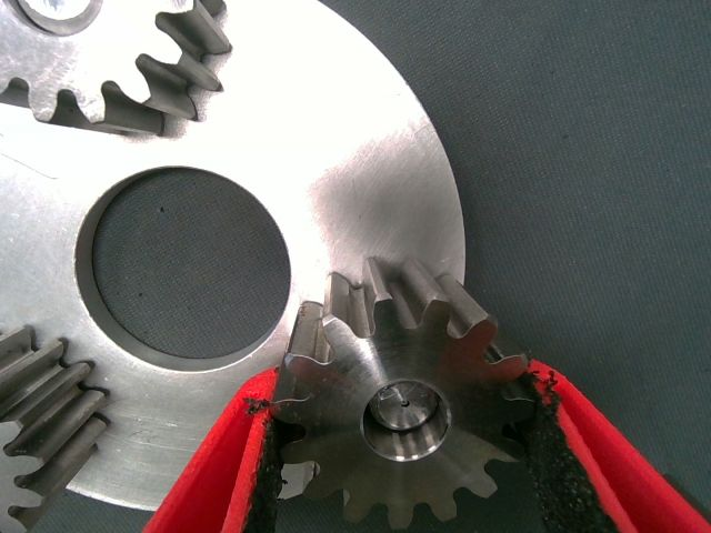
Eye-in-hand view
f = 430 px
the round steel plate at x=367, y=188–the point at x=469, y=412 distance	0.05 m.
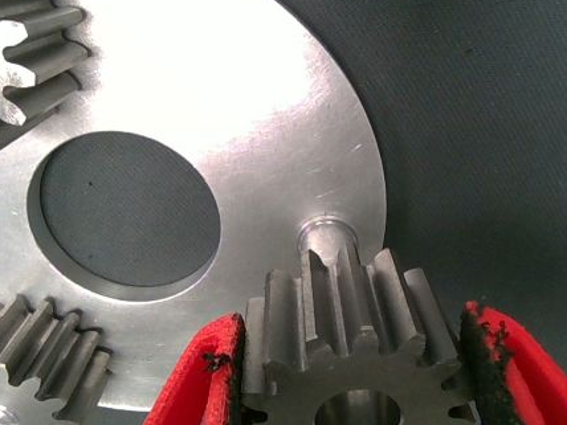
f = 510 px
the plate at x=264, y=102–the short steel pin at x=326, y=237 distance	0.04 m.
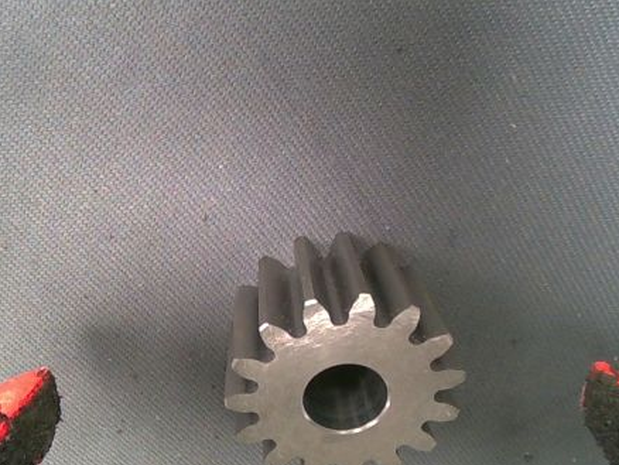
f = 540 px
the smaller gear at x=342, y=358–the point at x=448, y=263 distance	0.04 m.
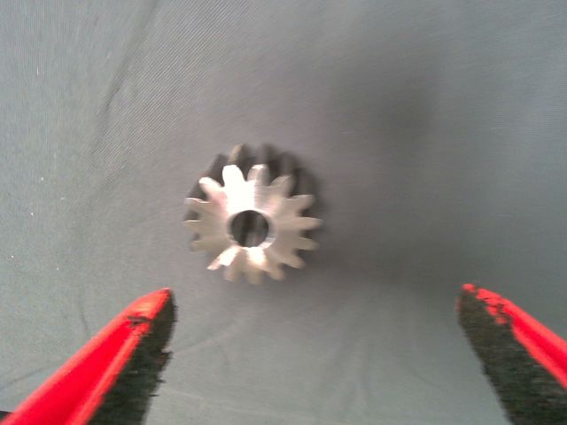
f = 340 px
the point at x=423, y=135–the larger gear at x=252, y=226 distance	0.08 m.
